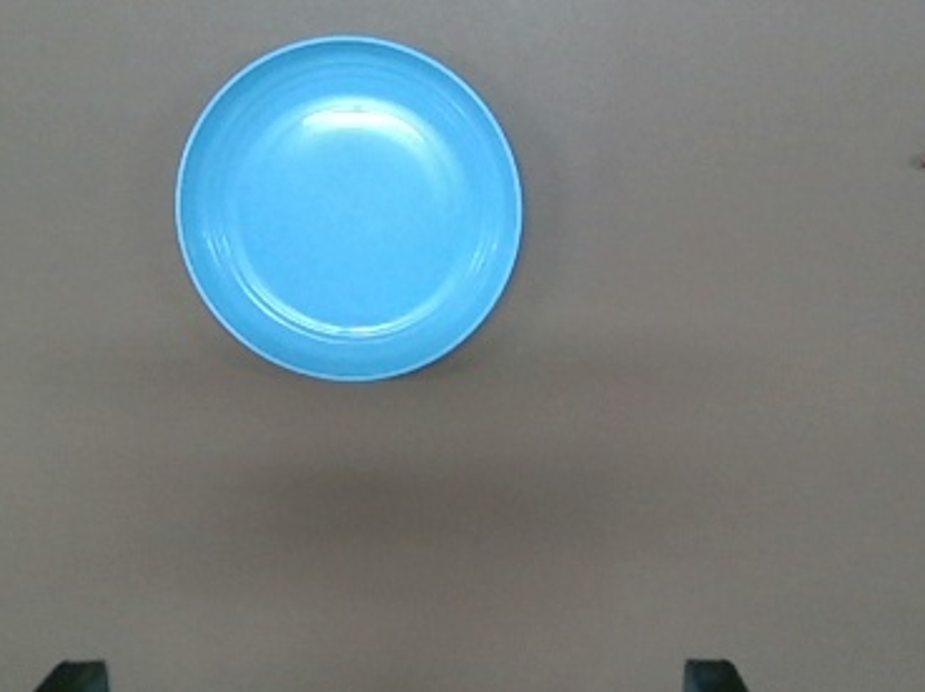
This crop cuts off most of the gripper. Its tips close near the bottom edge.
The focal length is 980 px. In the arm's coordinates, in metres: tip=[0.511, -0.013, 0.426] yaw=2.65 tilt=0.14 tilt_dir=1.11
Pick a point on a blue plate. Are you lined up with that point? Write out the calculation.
Blue plate: at (349, 184)
Where the gripper would land: (440, 259)
Error right in the picture ≈ -0.052 m
Error up in the picture ≈ 0.046 m
Picture right, in the arm's axes = (cos(yaw), sin(yaw)) = (cos(2.65), sin(2.65)) = (-0.882, 0.472)
Picture up, in the arm's axes = (-sin(yaw), cos(yaw)) = (-0.472, -0.882)
Move = error right · picture right + error up · picture up = -0.052 · (-0.882, 0.472) + 0.046 · (-0.472, -0.882) = (0.024, -0.065) m
Goal = tip + move = (0.511, -0.013) + (0.024, -0.065) = (0.535, -0.078) m
Length of the move = √(0.024² + (-0.065)²) = 0.069 m
Lined up (within 0.02 m)? 0.069 ≥ 0.02, so no
